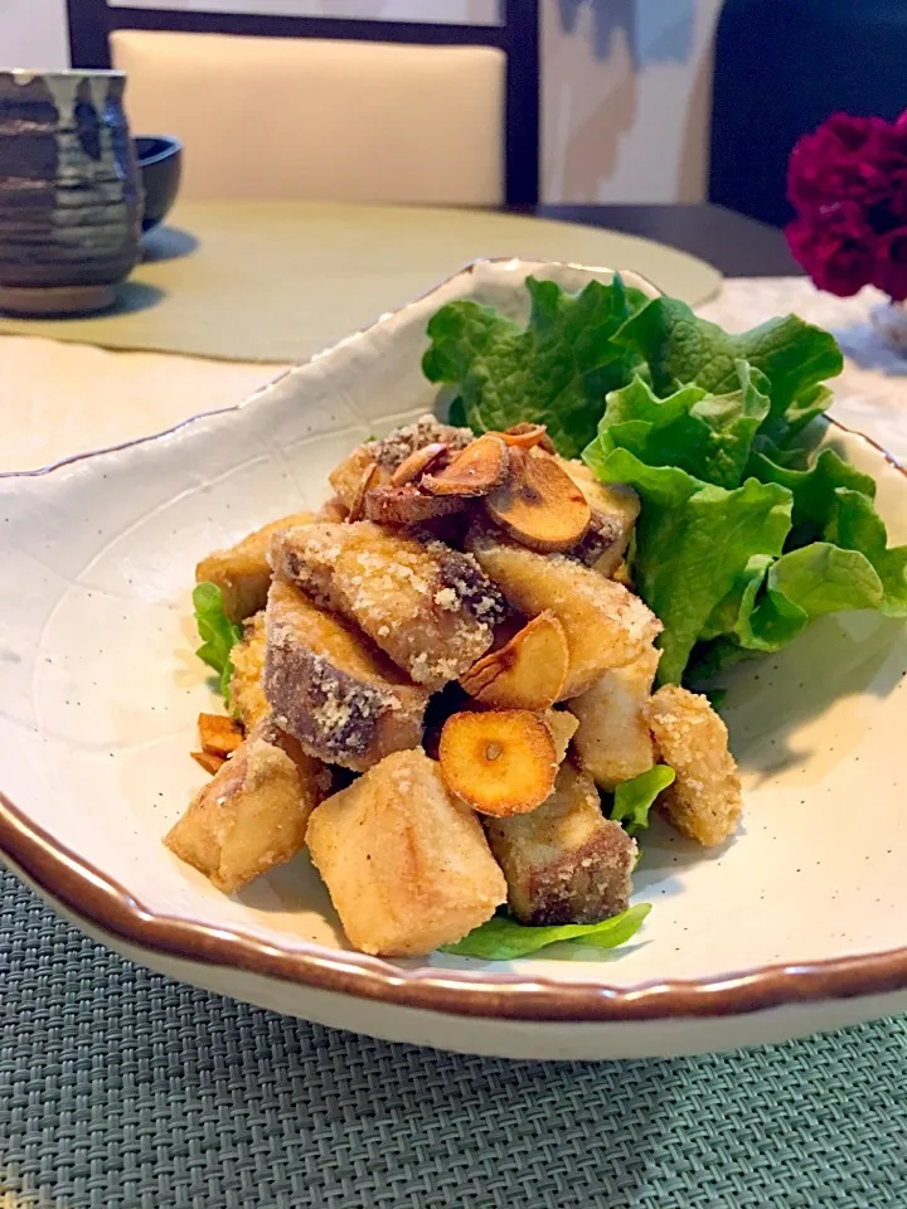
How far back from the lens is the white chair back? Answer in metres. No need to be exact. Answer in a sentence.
Seen from the camera, the white chair back lies at a depth of 1.50 m.
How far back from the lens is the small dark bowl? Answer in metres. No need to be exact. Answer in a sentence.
Seen from the camera, the small dark bowl lies at a depth of 1.08 m.
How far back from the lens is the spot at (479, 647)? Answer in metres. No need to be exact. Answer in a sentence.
Seen from the camera, the spot at (479, 647) lies at a depth of 0.64 m.
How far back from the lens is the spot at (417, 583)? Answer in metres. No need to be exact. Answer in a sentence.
Seen from the camera, the spot at (417, 583) lies at a depth of 0.64 m.
